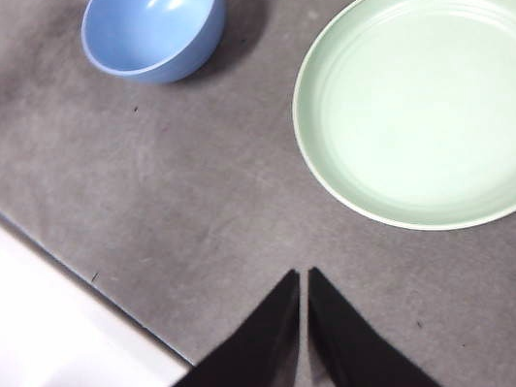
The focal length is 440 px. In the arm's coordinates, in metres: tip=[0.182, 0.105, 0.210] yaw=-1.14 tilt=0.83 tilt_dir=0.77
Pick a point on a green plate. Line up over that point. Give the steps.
Green plate: at (445, 91)
Spot straight below the gripper: (400, 330)
Error right in the image ~ 0.048 m
Error up in the image ~ 0.167 m
Image right, in the arm's axes = (cos(yaw), sin(yaw)) = (cos(-1.14), sin(-1.14)) = (0.418, -0.909)
Image up, in the arm's axes = (-sin(yaw), cos(yaw)) = (0.909, 0.418)
Move = error right * image right + error up * image up = 0.048 * (0.418, -0.909) + 0.167 * (0.909, 0.418) = (0.172, 0.026) m
Goal = tip + move = (0.182, 0.105) + (0.172, 0.026) = (0.354, 0.131) m
Distance to move = sqrt(0.172**2 + 0.026**2) = 0.174 m
Lined up before the move (within 0.02 m)? 0.174 >= 0.02, so no
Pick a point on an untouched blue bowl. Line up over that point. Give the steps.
Untouched blue bowl: at (154, 15)
Spot straight below the gripper: (400, 330)
Error right in the image ~ -0.208 m
Error up in the image ~ 0.293 m
Image right, in the arm's axes = (cos(yaw), sin(yaw)) = (cos(-1.14), sin(-1.14)) = (0.418, -0.909)
Image up, in the arm's axes = (-sin(yaw), cos(yaw)) = (0.909, 0.418)
Move = error right * image right + error up * image up = -0.208 * (0.418, -0.909) + 0.293 * (0.909, 0.418) = (0.179, 0.312) m
Goal = tip + move = (0.182, 0.105) + (0.179, 0.312) = (0.361, 0.417) m
Distance to move = sqrt(0.179**2 + 0.312**2) = 0.360 m
Lined up before the move (within 0.02 m)? 0.360 >= 0.02, so no
